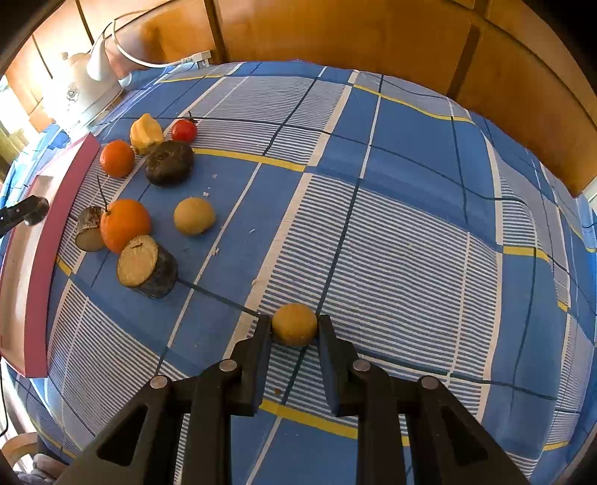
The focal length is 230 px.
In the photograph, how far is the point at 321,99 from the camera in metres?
0.20

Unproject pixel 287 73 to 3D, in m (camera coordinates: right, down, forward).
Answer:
(-0.009, -0.240, 0.221)

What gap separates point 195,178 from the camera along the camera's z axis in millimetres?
166

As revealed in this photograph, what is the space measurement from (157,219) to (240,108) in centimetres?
14.4

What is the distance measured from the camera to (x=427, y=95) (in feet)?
0.67

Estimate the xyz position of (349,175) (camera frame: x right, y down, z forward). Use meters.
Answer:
(0.041, -0.062, 0.158)

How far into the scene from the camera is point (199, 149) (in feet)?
0.58

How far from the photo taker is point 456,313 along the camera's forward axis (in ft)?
0.39

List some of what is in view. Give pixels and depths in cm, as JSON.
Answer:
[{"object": "small yellow-brown round fruit", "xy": [294, 324], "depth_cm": 10.8}, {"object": "dark round fruit", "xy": [169, 163], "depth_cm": 14.9}, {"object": "tan round fruit", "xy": [194, 221], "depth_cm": 13.4}, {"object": "yellow fruit", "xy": [146, 134], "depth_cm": 17.0}, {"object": "small red tomato", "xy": [184, 130], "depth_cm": 16.8}]

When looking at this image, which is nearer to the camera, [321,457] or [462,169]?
[321,457]

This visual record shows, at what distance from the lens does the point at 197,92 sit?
0.22 metres

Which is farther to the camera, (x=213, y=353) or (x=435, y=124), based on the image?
(x=435, y=124)

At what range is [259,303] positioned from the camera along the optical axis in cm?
12.8

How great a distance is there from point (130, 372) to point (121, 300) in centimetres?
5.2

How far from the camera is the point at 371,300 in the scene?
0.415ft

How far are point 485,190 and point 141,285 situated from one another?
279 millimetres

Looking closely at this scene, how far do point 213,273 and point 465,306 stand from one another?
0.551ft

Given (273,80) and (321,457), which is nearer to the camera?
(321,457)
